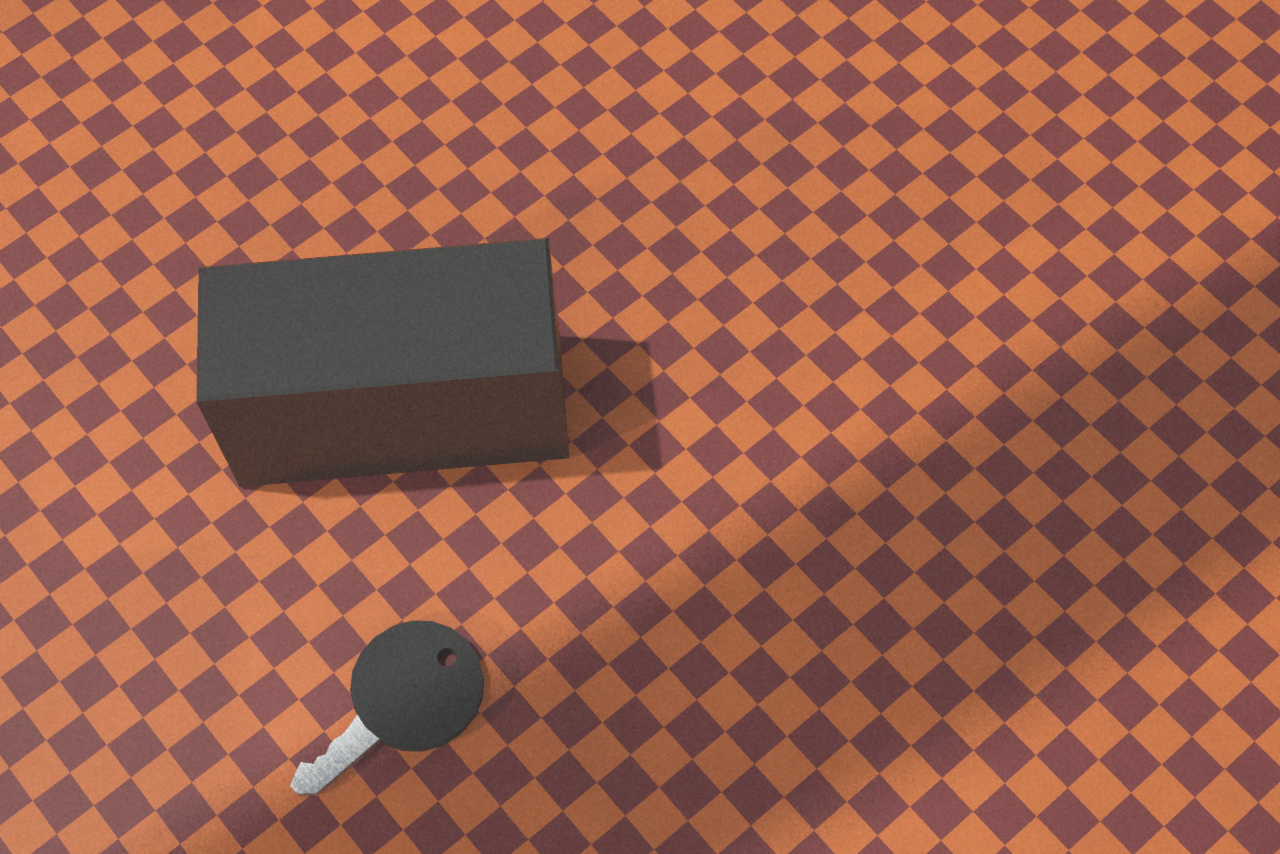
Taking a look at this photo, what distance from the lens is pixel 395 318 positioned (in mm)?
377

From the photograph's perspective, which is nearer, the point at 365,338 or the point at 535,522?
the point at 365,338

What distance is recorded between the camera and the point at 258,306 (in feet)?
1.241

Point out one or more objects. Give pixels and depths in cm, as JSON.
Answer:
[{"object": "key", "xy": [402, 699], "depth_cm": 38.3}]

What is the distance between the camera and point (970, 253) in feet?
1.413

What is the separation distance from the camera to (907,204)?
17.19 inches

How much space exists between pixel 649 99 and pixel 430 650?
0.147 m

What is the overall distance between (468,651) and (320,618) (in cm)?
3.3

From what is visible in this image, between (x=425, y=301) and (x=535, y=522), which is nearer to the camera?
(x=425, y=301)

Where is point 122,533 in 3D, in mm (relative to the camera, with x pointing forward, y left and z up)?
(404, 111, -23)

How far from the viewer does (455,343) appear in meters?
0.374

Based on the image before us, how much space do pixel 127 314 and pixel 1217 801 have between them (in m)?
0.257

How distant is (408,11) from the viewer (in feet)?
1.520

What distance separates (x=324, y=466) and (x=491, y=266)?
59 mm

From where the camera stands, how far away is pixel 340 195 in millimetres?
440

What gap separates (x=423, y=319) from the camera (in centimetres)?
37.6

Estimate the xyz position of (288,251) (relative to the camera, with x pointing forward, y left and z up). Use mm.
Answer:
(434, 81, 40)
